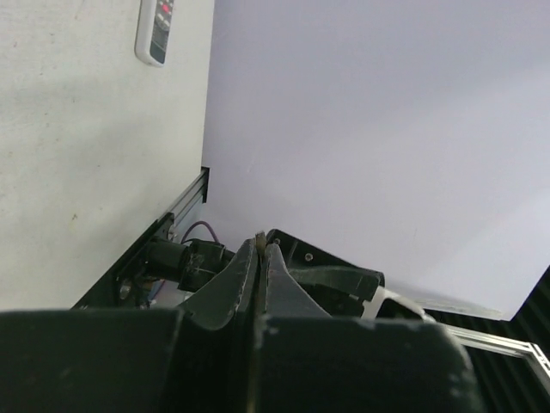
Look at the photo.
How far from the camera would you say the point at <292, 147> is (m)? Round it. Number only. 0.75
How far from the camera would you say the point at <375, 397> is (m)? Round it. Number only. 0.03
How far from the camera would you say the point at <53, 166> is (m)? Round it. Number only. 0.30
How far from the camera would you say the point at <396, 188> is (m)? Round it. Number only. 0.77
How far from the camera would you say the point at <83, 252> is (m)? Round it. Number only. 0.37
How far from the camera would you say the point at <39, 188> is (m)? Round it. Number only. 0.29
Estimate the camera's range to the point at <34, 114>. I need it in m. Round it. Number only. 0.26
